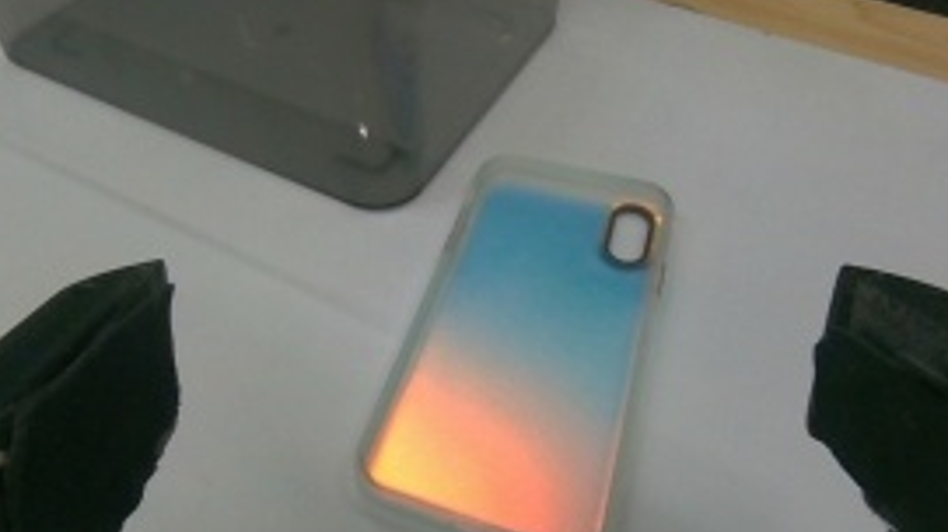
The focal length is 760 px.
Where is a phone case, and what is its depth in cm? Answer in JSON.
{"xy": [526, 358], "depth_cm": 24.8}
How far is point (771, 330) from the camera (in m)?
0.254
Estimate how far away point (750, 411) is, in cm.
23.5
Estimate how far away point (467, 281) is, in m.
0.269
